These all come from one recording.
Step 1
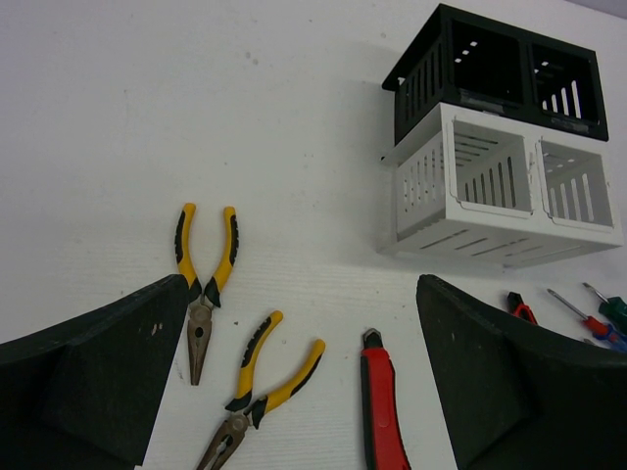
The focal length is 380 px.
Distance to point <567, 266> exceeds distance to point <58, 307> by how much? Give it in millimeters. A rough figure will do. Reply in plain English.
Depth difference is 161 millimeters.
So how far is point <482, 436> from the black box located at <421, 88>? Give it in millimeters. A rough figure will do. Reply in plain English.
Just about 360 millimeters.
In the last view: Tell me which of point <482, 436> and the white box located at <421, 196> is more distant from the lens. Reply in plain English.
It would be the white box located at <421, 196>.
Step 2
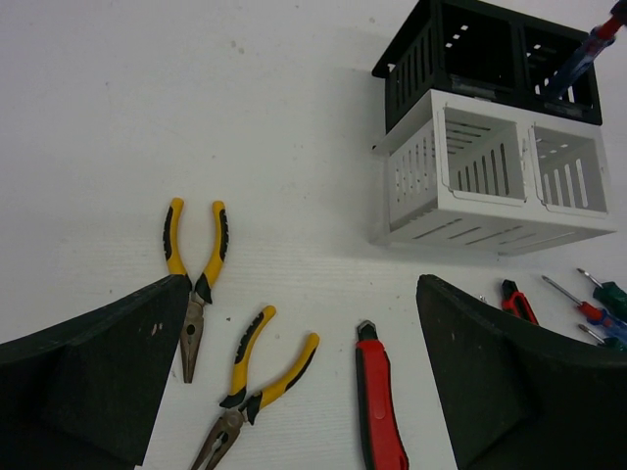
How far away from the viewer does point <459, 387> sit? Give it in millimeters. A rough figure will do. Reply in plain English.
Point <459, 387> sits about 108 millimeters away.
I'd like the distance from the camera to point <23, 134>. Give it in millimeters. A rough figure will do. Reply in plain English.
Roughly 342 millimeters.
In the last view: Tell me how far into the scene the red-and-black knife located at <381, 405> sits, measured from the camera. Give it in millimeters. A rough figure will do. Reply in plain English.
357 millimeters.
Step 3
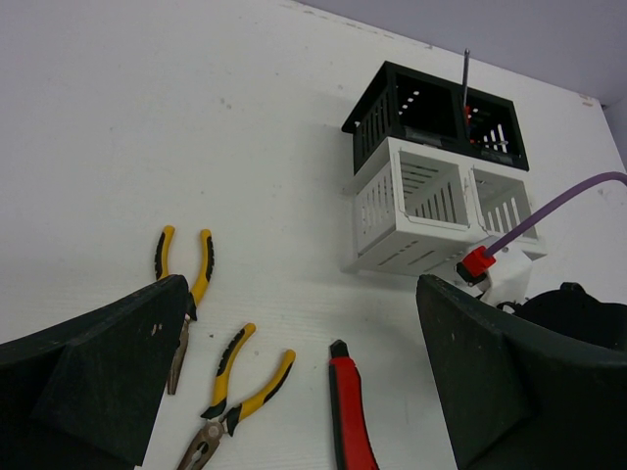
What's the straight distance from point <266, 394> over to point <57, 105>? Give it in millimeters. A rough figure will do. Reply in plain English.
Around 384 millimeters, point to point.
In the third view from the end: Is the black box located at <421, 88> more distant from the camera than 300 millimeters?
yep
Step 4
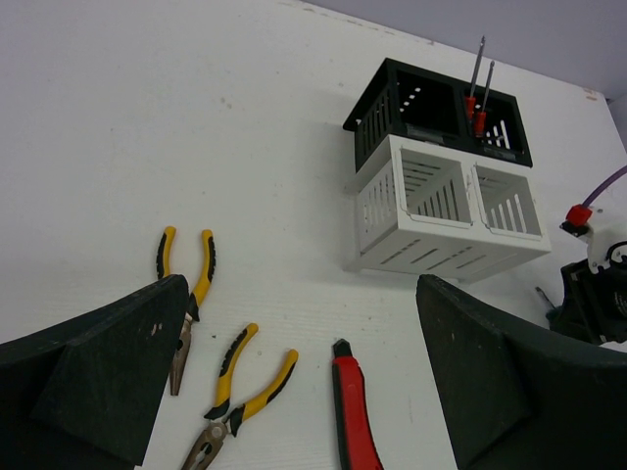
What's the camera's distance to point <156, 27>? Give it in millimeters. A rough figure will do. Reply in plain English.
Roughly 499 millimeters.
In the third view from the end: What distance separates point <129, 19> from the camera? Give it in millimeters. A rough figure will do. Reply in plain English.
I'd say 394 millimeters.
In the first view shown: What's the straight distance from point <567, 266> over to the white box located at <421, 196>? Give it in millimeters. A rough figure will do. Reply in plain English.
The distance is about 277 millimeters.
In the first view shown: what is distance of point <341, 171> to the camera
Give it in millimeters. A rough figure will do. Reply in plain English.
429 millimeters or so.
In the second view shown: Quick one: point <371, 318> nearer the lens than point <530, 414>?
nope
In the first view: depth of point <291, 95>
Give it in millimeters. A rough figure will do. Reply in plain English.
Maybe 436 millimeters.
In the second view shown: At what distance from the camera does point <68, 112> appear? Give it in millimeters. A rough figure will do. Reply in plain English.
Approximately 357 millimeters.
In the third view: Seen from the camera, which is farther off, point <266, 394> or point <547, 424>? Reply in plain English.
Point <266, 394> is farther.
